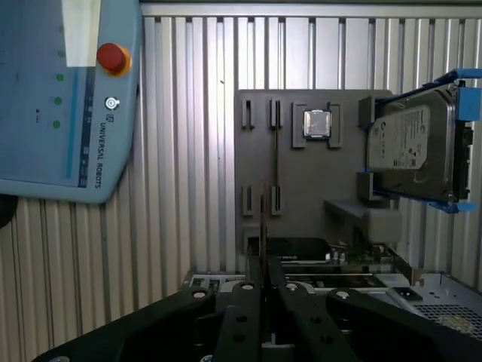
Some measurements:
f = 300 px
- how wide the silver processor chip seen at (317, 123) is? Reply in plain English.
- The estimated width of the silver processor chip seen at (317, 123) is 1.3 in.
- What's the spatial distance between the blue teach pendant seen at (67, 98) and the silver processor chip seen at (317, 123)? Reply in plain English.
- From the blue teach pendant seen at (67, 98) to the silver processor chip seen at (317, 123) it is 12.0 in.
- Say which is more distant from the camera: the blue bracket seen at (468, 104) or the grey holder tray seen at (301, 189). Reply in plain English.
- Of the blue bracket seen at (468, 104) and the grey holder tray seen at (301, 189), the camera is farther from the grey holder tray.
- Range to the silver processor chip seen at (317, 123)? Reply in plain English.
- From the viewpoint of this photo, the silver processor chip seen at (317, 123) is 14.7 in away.
